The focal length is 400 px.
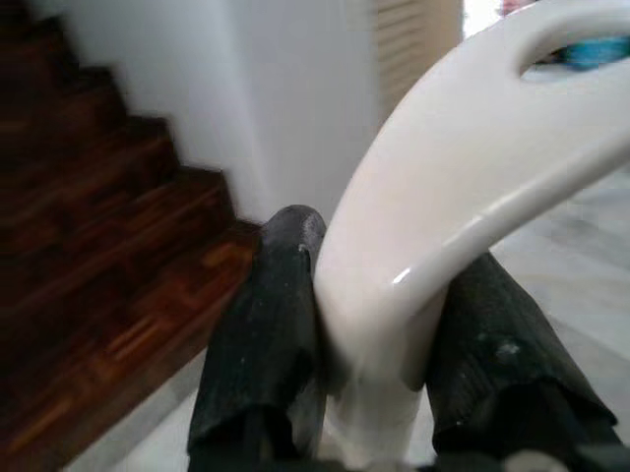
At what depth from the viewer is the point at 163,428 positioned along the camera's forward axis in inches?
34.42

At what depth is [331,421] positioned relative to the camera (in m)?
0.079

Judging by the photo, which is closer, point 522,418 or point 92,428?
point 522,418

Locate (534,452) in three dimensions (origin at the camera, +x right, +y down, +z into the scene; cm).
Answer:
(4.3, 4.4, 7.8)

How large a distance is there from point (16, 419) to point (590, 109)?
1.049m

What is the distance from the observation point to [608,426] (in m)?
0.078

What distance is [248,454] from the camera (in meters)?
0.074

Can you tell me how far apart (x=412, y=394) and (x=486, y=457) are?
0.027 meters

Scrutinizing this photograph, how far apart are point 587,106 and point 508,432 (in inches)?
2.53

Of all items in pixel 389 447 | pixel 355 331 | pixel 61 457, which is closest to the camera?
pixel 355 331

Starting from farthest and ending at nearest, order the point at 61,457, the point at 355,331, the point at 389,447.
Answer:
the point at 61,457 → the point at 389,447 → the point at 355,331

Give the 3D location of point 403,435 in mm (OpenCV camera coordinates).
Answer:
(19, 45, 87)

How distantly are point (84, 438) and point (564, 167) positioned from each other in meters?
1.026

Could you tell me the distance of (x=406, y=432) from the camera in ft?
0.289

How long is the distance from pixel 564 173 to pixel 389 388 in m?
0.049

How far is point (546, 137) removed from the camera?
0.234ft

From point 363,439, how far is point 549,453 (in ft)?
0.113

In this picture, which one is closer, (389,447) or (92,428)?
(389,447)

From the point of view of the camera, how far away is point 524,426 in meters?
0.079

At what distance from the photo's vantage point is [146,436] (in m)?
0.869

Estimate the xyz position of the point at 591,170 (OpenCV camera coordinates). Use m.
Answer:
(0.049, -0.010, 0.070)

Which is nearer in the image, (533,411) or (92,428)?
(533,411)

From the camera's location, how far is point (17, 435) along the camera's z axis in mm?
781
